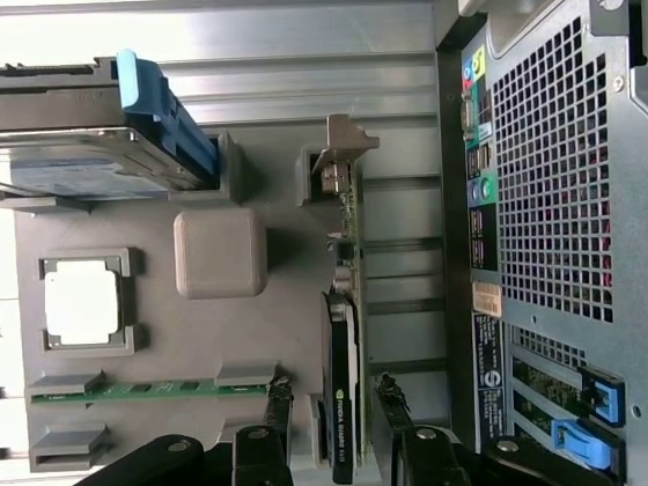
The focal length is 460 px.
- What distance separates the hard drive located at (72, 153) from the camera in inches?
- I'd say 6.0 inches.
- What distance separates the processor located at (81, 302) from the camera in inches?
- I'd say 10.3 inches.
- What distance separates the computer case located at (557, 185) from the camera in inches?
- I'd say 7.5 inches.
